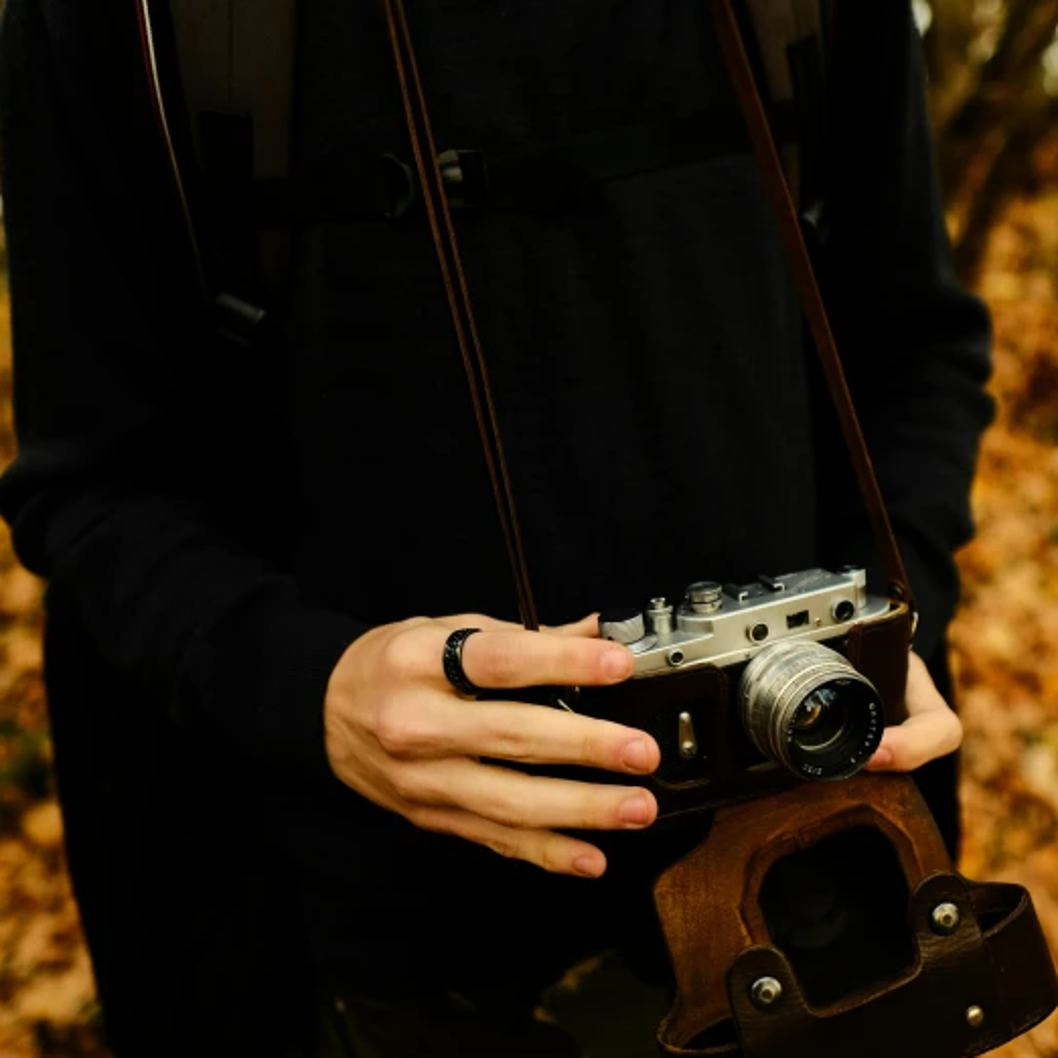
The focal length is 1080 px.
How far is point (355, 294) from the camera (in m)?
0.448
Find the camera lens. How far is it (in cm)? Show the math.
Position in the image: (811, 710)
Edge pixels: (748, 663), (872, 754)
Size in pixels = √((872 − 748)² + (754 − 663)²) = 154 px
Real size ≈ 5.6 cm
Depth = focal length × real size ÷ size in pixels = 1080 × 5.6 ÷ 154 = 39.3 cm
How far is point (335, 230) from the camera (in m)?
0.444
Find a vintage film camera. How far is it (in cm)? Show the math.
Position in the image: (757, 686)
Edge pixels: (570, 706), (907, 649)
Size in pixels = √((907 − 570)² + (706 − 649)²) = 342 px
Real size ≈ 12.7 cm
Depth = focal length × real size ÷ size in pixels = 1080 × 12.7 ÷ 342 = 40.1 cm
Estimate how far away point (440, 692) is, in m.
0.384
